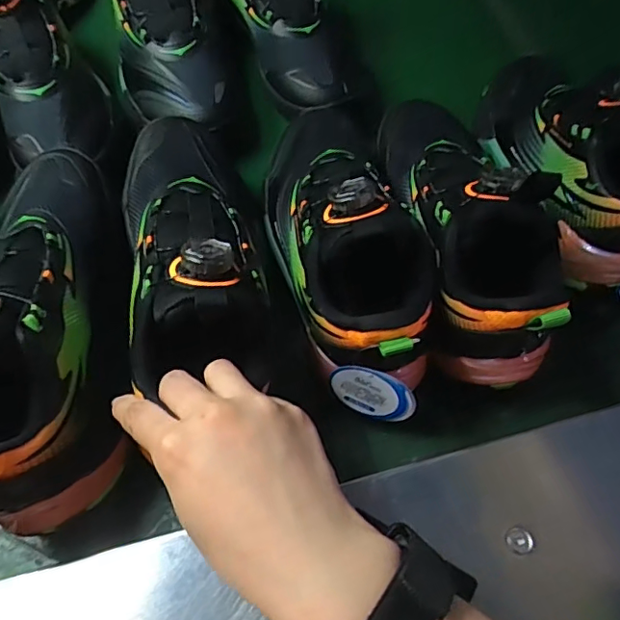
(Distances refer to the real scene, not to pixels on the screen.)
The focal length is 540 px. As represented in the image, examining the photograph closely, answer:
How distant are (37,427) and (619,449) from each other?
39.1cm

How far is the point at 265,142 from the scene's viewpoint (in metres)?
0.492

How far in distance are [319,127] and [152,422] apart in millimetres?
280

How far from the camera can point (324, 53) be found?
1.570 feet

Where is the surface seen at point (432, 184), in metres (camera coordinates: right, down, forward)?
(0.085, -0.087, 0.373)

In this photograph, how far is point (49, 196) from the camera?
14.79 inches

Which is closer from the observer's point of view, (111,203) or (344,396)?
(344,396)

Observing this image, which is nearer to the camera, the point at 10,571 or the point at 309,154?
the point at 10,571

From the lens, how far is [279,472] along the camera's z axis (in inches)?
8.99

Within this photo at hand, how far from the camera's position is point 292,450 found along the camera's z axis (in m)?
0.240

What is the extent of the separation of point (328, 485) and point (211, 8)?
1.819ft

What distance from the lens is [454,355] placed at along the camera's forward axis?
0.357m

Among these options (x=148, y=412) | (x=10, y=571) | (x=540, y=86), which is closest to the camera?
(x=148, y=412)

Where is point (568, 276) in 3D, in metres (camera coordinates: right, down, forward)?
(0.200, -0.026, 0.415)

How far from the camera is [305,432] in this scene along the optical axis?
9.96 inches

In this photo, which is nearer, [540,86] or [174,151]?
[174,151]

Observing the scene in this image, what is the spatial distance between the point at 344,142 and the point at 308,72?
0.096 meters

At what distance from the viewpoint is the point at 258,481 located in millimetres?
225

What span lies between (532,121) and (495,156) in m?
0.040

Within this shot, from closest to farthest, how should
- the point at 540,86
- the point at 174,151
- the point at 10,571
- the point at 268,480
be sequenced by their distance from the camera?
the point at 268,480, the point at 10,571, the point at 174,151, the point at 540,86

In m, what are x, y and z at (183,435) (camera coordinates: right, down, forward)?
(-0.056, 0.055, 0.237)

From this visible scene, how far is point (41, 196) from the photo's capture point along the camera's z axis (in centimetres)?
37.5

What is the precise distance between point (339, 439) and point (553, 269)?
0.185 metres
